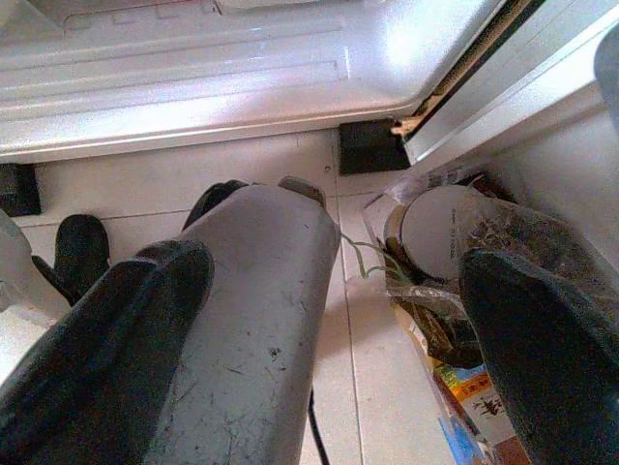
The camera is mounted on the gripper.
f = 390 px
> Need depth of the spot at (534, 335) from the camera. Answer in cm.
around 7.5 centimetres
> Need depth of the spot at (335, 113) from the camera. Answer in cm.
around 49.1 centimetres
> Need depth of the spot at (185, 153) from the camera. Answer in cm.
around 53.8 centimetres
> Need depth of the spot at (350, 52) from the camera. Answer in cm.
around 40.4 centimetres
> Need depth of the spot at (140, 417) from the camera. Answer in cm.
around 6.9 centimetres
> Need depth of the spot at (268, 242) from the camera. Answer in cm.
around 15.5 centimetres
